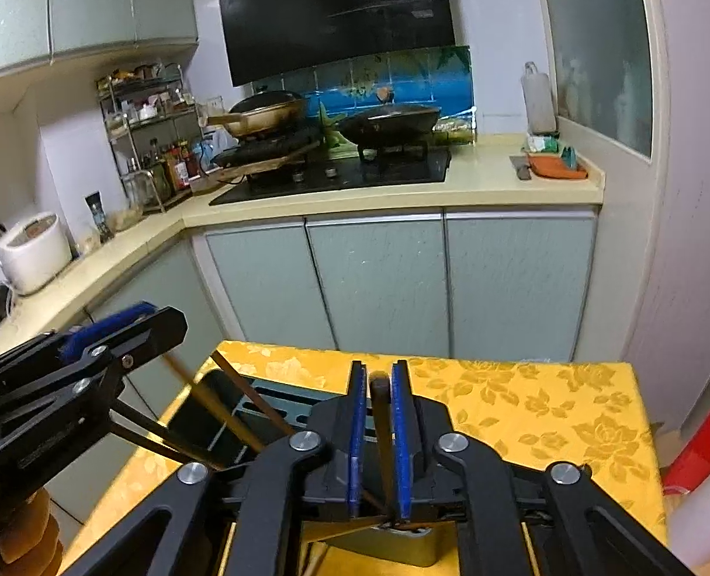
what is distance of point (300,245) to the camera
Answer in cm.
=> Approximately 97.7 cm.
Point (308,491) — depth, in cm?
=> 6.6 cm.
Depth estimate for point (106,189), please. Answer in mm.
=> Around 1095 mm.
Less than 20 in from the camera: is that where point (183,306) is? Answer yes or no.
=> no
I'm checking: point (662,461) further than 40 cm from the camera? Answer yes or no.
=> yes
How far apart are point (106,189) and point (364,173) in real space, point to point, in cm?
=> Approximately 98.6 cm.
